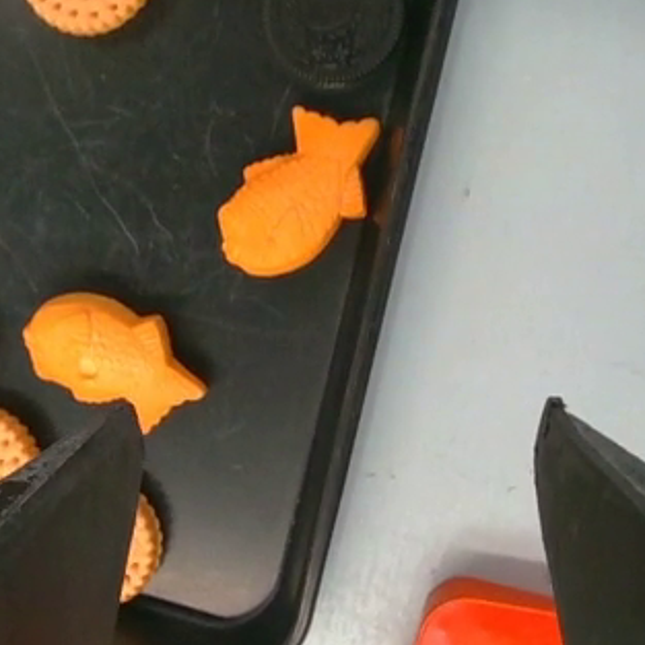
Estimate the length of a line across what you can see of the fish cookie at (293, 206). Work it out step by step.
Real size ≈ 6.3 cm
Opposite edges: (243, 271), (364, 117)
Apparent size = √((364 − 243)² + (271 − 117)²) = 196 px
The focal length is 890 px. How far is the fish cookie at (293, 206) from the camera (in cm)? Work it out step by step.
Depth = focal length × real size ÷ apparent size = 890 × 6.3 ÷ 196 = 28.6 cm
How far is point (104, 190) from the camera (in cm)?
30.6
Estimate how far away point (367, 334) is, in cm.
28.0
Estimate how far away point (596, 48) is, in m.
0.279
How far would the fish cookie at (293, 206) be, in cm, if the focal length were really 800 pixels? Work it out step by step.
Depth = focal length × real size ÷ apparent size = 800 × 6.3 ÷ 196 = 25.7 cm
